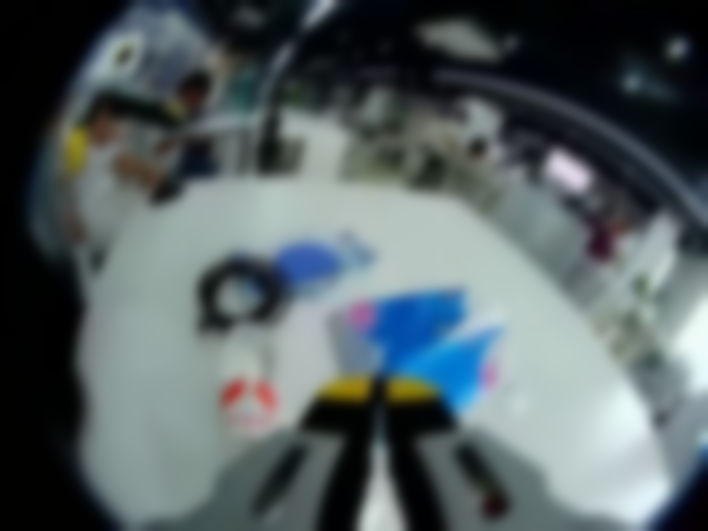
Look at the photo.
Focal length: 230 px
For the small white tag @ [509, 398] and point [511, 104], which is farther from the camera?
point [511, 104]
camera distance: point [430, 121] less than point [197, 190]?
no
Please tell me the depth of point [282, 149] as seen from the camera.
around 2.08 meters
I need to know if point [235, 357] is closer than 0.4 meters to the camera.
yes
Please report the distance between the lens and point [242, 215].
around 0.42 meters
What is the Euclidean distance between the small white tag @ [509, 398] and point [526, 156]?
around 3.79 meters
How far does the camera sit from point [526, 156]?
around 2.75 meters
